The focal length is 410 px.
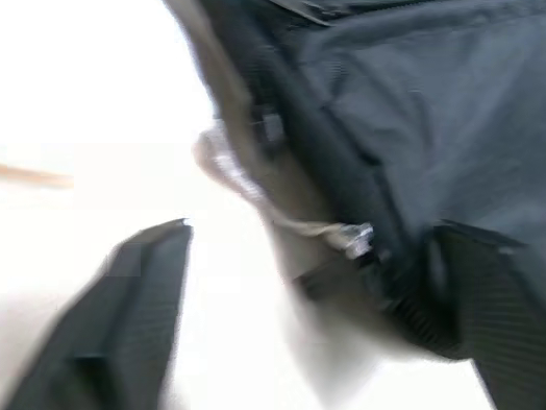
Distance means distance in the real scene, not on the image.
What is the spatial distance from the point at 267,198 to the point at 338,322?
39mm

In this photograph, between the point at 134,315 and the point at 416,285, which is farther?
the point at 416,285

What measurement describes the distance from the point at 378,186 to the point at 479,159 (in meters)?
0.048

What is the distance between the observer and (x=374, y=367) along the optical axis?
0.358 feet

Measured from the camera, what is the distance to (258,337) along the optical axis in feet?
0.339

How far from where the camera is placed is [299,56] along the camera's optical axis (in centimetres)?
10.9

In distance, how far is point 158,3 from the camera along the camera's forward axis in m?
0.143

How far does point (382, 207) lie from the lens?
91 mm

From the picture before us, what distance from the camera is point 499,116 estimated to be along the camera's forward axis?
132 millimetres

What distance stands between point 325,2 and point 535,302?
0.098 metres

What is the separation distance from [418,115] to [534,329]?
0.230ft

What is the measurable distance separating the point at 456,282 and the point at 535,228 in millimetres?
52

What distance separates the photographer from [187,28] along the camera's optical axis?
141 mm

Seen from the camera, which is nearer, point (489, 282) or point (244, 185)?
point (489, 282)

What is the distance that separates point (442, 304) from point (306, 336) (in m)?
0.036

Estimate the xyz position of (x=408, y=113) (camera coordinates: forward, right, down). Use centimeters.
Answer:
(11.6, 3.9, -2.6)

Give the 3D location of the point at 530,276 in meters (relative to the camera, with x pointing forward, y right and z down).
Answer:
(0.067, 0.042, 0.012)

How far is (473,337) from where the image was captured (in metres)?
0.079

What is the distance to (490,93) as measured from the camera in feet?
0.438

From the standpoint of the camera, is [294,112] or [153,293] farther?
[294,112]

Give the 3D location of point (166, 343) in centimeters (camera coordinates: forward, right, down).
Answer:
(7.8, -2.0, 2.6)
